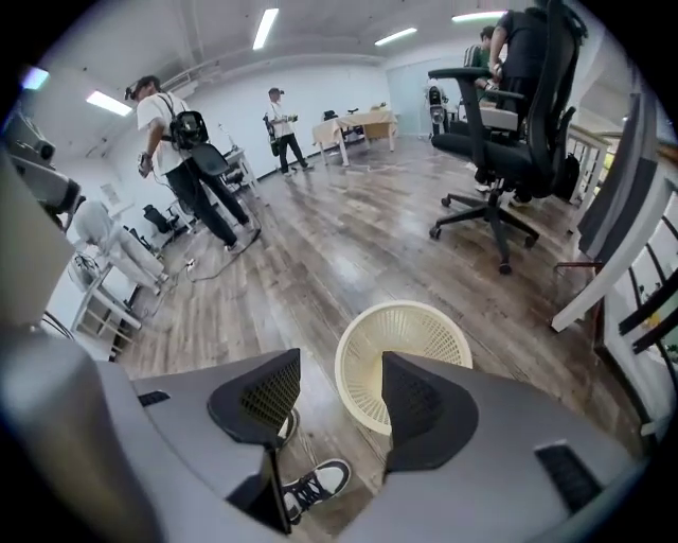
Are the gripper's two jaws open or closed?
Open

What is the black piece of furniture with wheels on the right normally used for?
Sitting at a desk

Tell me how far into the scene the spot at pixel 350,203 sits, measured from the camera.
around 1.340 meters

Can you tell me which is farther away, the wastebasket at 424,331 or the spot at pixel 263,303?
the spot at pixel 263,303

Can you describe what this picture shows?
A gripper is held above a pale plastic basket on a wood-look floor, in a bright room with several people, tables and office chairs.

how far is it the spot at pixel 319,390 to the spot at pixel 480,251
around 0.975 meters

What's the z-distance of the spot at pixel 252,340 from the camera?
around 0.678 meters

